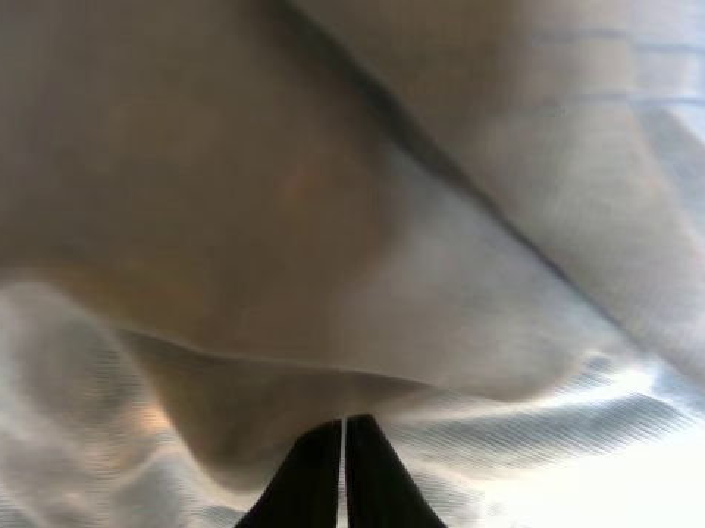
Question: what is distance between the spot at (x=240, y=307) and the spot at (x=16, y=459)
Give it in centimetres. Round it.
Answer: about 6 centimetres

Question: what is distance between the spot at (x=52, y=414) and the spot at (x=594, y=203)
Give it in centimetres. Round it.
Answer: about 11 centimetres

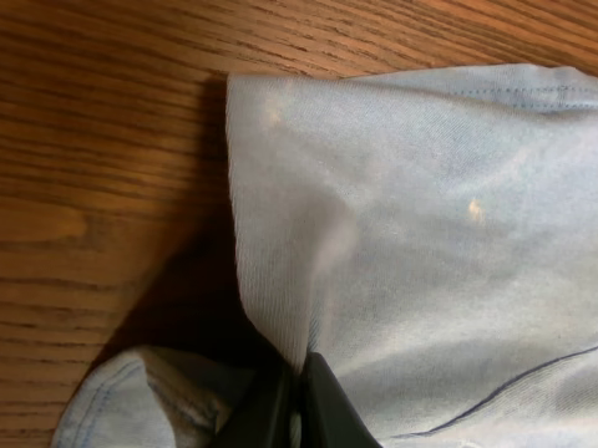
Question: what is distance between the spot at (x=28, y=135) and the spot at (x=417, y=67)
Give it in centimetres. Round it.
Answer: about 13 centimetres

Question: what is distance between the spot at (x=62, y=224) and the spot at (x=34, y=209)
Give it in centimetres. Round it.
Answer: about 1 centimetre

